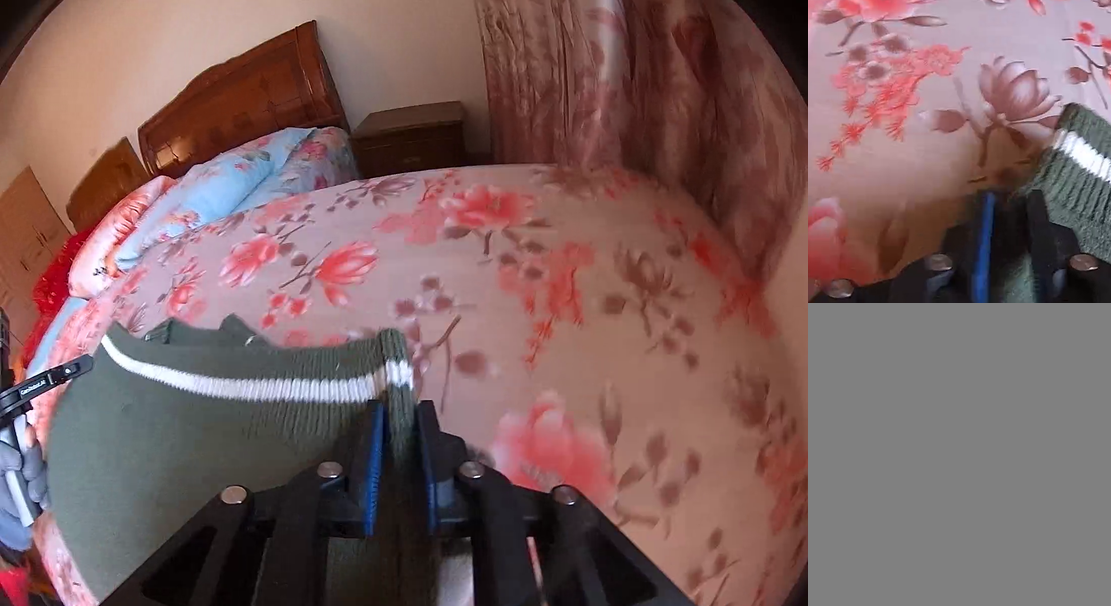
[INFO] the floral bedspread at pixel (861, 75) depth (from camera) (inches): 7.4
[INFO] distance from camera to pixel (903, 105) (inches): 7.1
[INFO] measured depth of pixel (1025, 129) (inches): 7.1
